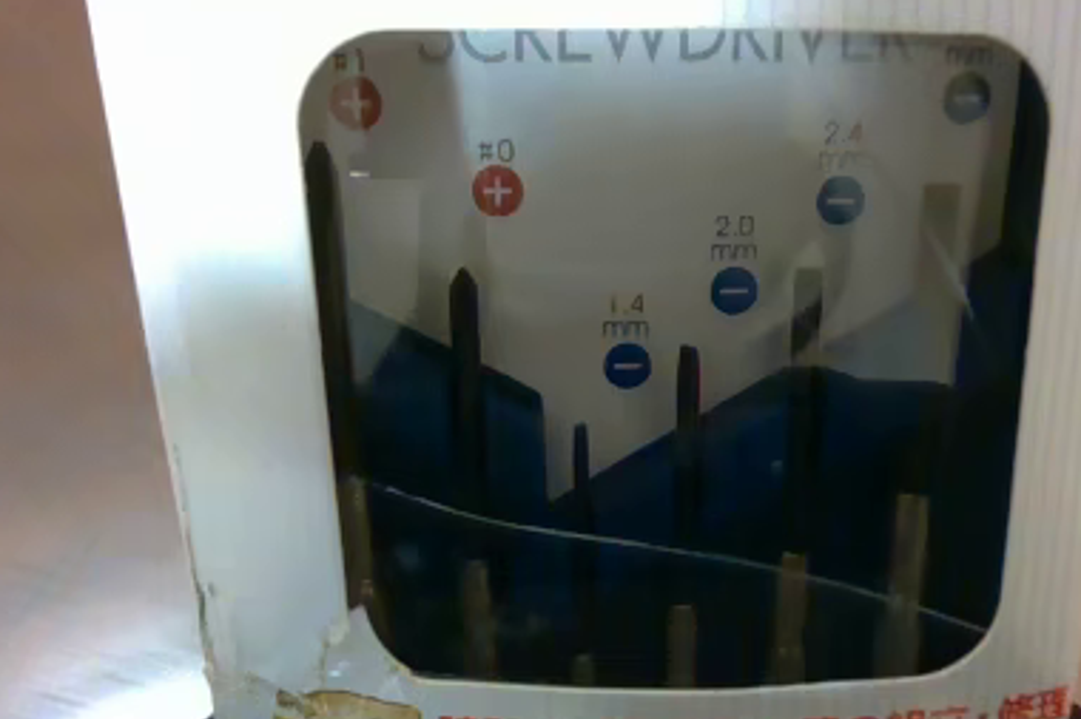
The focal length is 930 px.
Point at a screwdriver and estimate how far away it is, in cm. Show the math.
Location: (320, 166)
Edge pixels: (312, 147), (370, 626)
Span in the image = √((370 - 312)² + (626 - 147)²) = 482 px
Actual span ≈ 3.5 cm
Distance = focal length · actual span / span in the image = 930 · 3.5 / 482 = 6.8 cm
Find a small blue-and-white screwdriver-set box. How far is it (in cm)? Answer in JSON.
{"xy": [661, 220], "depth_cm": 6.9}
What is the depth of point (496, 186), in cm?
6.7
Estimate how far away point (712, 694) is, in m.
0.072
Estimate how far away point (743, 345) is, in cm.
7.1
